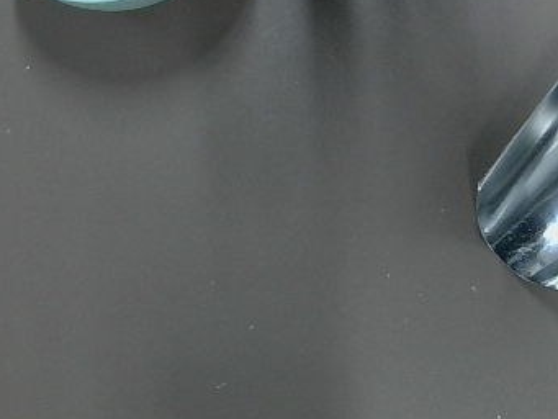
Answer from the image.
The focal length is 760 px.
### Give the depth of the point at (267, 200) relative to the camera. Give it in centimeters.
40.1 cm from the camera.

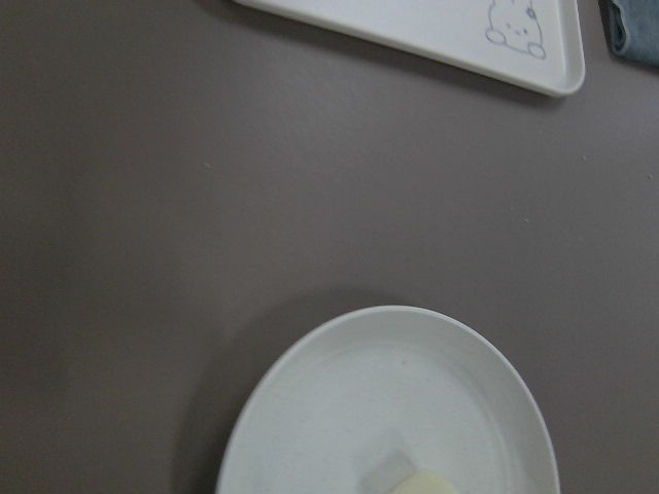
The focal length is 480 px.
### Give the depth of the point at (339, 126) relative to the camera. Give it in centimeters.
30.1 cm from the camera.

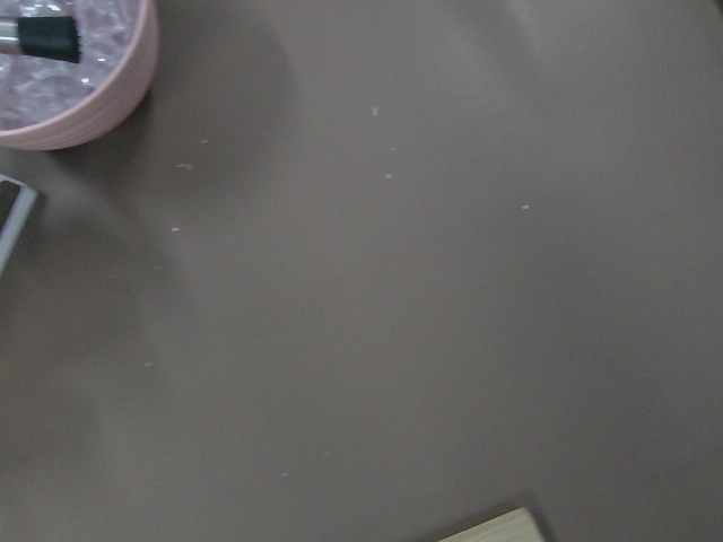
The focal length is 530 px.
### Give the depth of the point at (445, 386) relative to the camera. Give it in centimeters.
40.6 cm from the camera.

